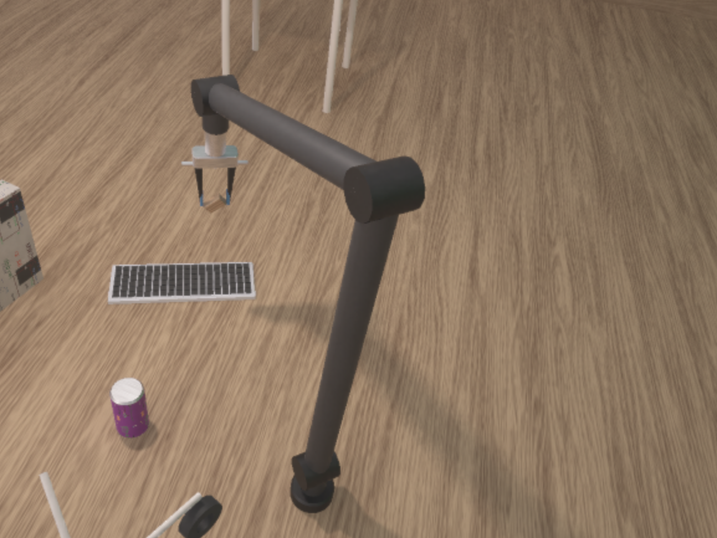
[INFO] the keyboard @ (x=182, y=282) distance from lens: 1.67 metres
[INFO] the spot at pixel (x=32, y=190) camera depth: 1.88 metres
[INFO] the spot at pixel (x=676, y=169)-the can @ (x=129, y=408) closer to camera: The can @ (x=129, y=408)
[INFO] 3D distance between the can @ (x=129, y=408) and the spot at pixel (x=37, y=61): 1.72 metres
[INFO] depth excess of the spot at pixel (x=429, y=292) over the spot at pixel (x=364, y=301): 0.91 metres
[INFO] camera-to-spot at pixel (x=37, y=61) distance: 2.43 metres
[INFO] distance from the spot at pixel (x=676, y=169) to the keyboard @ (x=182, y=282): 1.80 metres
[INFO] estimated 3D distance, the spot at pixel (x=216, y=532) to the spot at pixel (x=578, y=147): 1.88 metres
